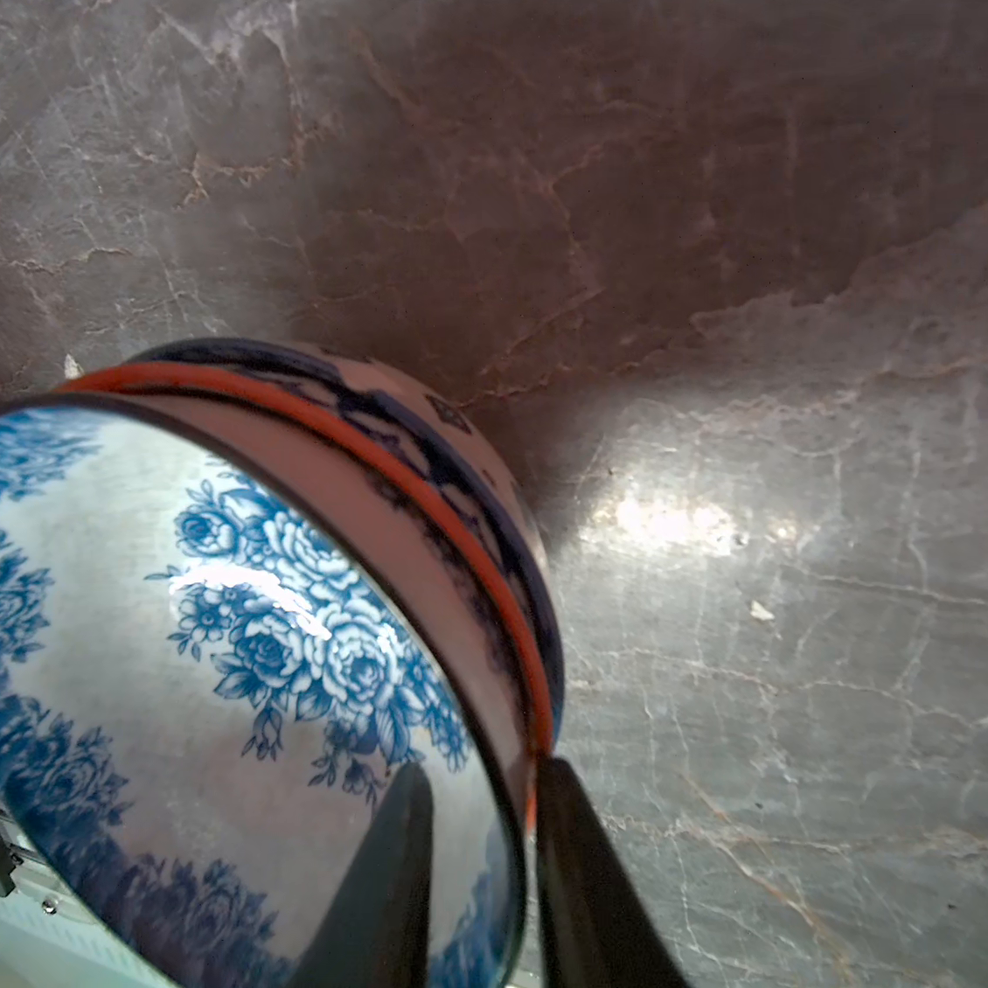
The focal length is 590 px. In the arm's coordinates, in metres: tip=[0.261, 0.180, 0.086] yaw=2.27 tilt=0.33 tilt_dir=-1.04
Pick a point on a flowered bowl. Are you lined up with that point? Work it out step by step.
Flowered bowl: at (389, 419)
Where the gripper would land: (568, 547)
Error right in the image ≈ -0.019 m
Error up in the image ≈ 0.054 m
Image right, in the arm's axes = (cos(yaw), sin(yaw)) = (cos(2.27), sin(2.27)) = (-0.644, 0.765)
Image up, in the arm's axes = (-sin(yaw), cos(yaw)) = (-0.765, -0.644)
Move = error right · image right + error up · image up = -0.019 · (-0.644, 0.765) + 0.054 · (-0.765, -0.644) = (-0.029, -0.049) m
New position = tip + move = (0.261, 0.180) + (-0.029, -0.049) = (0.232, 0.131) m
Distance to move = √((-0.029)² + (-0.049)²) = 0.057 m
Lined up (within 0.02 m)? 0.057 ≥ 0.02, so no
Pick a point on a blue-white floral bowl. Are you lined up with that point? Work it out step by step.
Blue-white floral bowl: at (202, 681)
Where the gripper would land: (568, 547)
Error right in the image ≈ -0.075 m
Error up in the image ≈ -0.016 m
Image right, in the arm's axes = (cos(yaw), sin(yaw)) = (cos(2.27), sin(2.27)) = (-0.644, 0.765)
Image up, in the arm's axes = (-sin(yaw), cos(yaw)) = (-0.765, -0.644)
Move = error right · image right + error up · image up = -0.075 · (-0.644, 0.765) + (-0.016) · (-0.765, -0.644) = (0.061, -0.047) m
New position = tip + move = (0.261, 0.180) + (0.061, -0.047) = (0.322, 0.133) m
Distance to move = √(0.061² + (-0.047)²) = 0.077 m
Lined up (within 0.02 m)? 0.077 ≥ 0.02, so no
